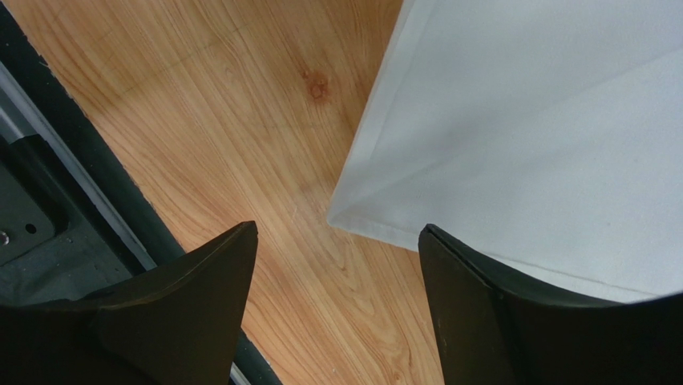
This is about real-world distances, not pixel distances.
Give me the direct distance from point (466, 50) to point (631, 87).
0.076 m
Estimate the distance from the camera to point (224, 80).
0.167 m
How far does point (631, 87) lie from the point of view of this shot?
0.154 m
From where the camera stands, is point (216, 365) or point (58, 123) closer?
Point (216, 365)
Which is the more distant of point (570, 69) and point (502, 358)?
Point (570, 69)
How far is point (466, 50) from where the picture was taken?
0.154 m
